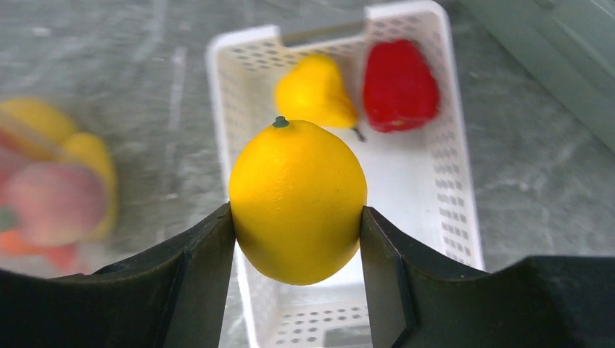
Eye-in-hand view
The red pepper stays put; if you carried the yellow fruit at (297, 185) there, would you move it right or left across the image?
right
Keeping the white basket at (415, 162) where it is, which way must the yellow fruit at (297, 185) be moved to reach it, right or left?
right
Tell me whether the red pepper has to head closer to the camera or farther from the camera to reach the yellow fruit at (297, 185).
closer
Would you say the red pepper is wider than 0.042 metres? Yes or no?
yes
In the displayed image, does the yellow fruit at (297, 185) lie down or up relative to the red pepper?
down
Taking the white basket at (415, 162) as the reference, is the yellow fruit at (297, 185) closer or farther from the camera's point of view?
closer
